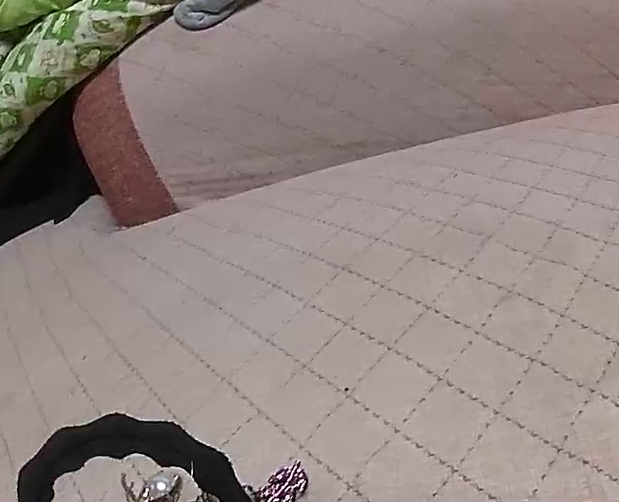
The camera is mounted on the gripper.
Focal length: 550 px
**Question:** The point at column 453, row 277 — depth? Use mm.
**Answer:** 305 millimetres

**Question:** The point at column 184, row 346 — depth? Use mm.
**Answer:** 333 millimetres

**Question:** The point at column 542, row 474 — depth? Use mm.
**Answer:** 189 millimetres

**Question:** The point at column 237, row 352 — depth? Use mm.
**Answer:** 310 millimetres

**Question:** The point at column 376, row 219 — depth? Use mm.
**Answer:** 384 millimetres

